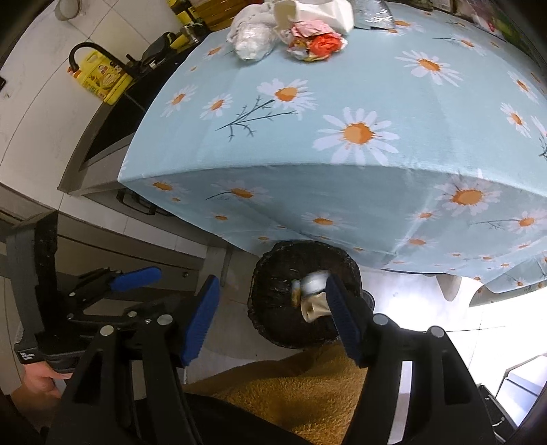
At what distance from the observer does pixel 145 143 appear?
0.22 metres

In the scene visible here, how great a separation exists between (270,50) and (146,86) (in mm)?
551

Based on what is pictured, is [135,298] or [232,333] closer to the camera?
[135,298]

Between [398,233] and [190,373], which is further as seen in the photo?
[190,373]

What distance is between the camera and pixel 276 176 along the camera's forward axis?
15.5 cm

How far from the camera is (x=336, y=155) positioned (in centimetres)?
11.9

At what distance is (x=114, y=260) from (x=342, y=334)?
0.88 metres

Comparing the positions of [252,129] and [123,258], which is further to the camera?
[123,258]

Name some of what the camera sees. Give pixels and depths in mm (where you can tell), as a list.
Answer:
- red wrapper (321, 42)
- yellow bottle (102, 80)
- blurred clear plastic bag (316, 280)
- black faucet (72, 61)
- black-lined trash bin (269, 265): 483 mm
- daisy tablecloth (376, 79): 124 mm

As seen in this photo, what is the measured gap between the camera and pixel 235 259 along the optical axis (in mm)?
1102

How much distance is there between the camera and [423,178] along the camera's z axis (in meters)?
0.10

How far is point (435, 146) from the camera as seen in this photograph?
95 mm

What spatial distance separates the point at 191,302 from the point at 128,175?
223 mm

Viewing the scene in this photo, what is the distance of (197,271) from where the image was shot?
1.12 m

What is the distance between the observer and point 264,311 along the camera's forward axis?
467 millimetres

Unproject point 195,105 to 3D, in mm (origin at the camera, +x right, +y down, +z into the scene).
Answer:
(-87, -140, 202)

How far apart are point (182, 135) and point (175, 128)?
0.03 metres

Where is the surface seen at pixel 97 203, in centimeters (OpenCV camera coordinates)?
(-62.0, -8.6, 56.0)
